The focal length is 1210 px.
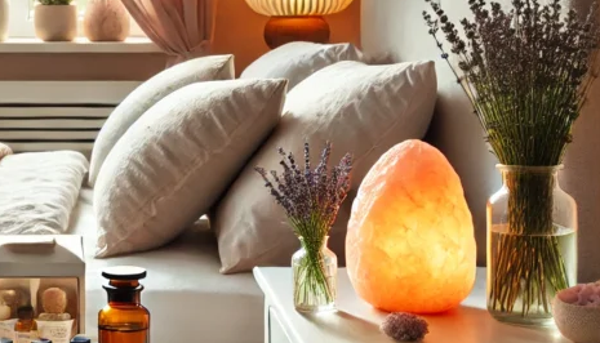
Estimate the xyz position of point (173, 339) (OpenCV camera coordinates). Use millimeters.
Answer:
(-213, 284, 2035)

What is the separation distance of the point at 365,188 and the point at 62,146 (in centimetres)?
300

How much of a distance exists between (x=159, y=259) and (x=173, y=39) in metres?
2.36

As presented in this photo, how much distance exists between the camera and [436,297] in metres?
1.58

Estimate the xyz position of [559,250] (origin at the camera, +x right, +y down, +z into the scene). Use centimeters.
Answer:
(31, 10, 153)

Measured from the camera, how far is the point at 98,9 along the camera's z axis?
176 inches

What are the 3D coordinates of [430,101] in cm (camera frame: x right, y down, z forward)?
(23, -13, 218)

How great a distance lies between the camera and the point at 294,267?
5.40 ft

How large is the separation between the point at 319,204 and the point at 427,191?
15 cm

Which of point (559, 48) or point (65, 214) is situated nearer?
point (559, 48)

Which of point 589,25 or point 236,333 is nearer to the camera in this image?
point 589,25

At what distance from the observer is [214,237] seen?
7.99 ft

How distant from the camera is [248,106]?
222 cm

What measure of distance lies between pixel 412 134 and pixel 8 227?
0.79m

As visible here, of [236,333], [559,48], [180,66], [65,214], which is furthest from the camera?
[180,66]

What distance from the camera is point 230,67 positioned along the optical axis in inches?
129

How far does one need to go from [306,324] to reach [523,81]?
1.32ft

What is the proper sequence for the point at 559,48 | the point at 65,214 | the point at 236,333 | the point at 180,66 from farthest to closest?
the point at 180,66, the point at 65,214, the point at 236,333, the point at 559,48

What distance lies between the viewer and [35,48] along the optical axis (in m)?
4.42

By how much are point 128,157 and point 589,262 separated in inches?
34.4

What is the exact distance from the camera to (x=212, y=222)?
93.2 inches

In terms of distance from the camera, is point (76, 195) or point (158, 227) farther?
point (76, 195)

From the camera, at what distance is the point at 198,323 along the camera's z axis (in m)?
2.04
